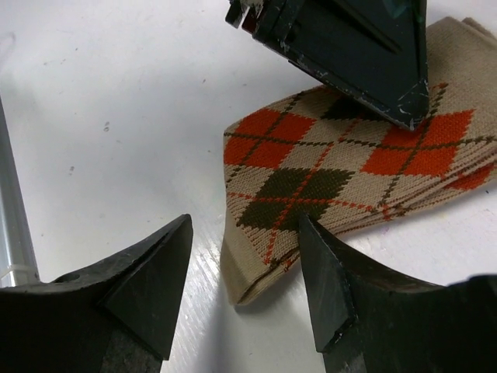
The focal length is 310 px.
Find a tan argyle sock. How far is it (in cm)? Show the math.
Location: (314, 155)
Opposite edges: (321, 86), (388, 220)
Span in the image = sqrt((388 - 321)**2 + (220 - 86)**2) = 150 px
True span ~ 7.8 cm
Distance = focal length * true span / span in the image = 310 * 7.8 / 150 = 16.1 cm
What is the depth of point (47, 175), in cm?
23.2
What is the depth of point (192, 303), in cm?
16.1
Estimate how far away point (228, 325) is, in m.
0.151
